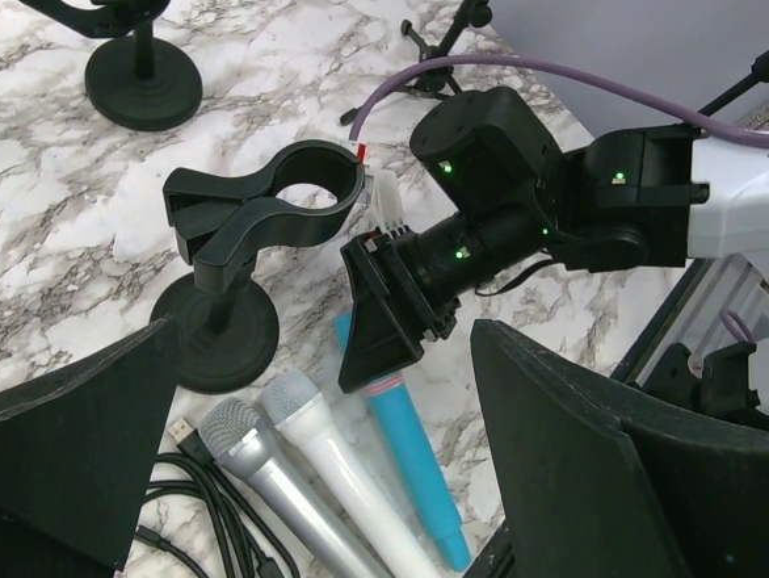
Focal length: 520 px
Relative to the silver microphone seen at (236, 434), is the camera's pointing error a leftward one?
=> No
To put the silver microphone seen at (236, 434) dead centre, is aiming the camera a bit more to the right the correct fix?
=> No
